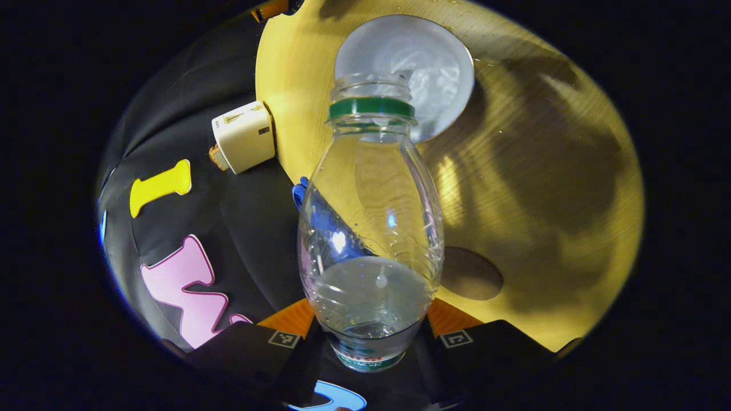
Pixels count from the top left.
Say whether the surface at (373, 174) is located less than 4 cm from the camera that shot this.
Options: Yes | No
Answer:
No
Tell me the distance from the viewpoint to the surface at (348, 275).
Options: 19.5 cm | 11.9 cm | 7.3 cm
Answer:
7.3 cm
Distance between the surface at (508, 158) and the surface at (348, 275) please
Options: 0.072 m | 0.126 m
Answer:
0.126 m
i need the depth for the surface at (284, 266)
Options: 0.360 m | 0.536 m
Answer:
0.360 m
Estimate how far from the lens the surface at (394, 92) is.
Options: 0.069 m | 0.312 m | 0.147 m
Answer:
0.069 m
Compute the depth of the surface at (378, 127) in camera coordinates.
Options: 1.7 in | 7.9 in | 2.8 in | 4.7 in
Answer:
2.8 in
